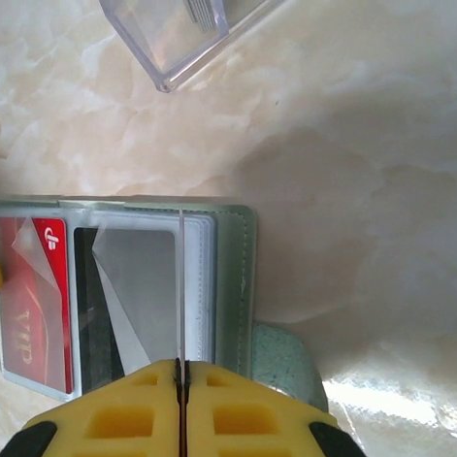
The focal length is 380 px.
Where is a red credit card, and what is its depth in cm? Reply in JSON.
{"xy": [38, 302], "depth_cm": 19.2}
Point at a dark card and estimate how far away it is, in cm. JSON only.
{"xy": [97, 310], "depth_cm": 16.8}
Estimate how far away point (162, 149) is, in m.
0.15
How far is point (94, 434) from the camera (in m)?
0.07
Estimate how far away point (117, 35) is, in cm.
15.9
